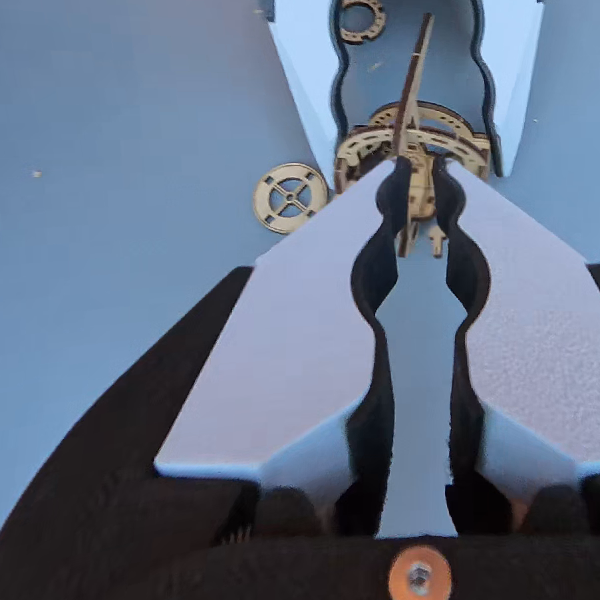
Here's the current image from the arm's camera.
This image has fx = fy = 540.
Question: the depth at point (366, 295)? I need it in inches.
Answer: 3.8 inches

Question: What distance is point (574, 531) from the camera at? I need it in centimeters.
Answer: 5.7 centimeters

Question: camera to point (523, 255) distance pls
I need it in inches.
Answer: 3.6 inches

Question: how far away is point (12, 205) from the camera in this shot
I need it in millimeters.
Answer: 250 millimeters

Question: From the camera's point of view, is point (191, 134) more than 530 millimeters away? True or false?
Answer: false

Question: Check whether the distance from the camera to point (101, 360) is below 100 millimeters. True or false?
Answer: false

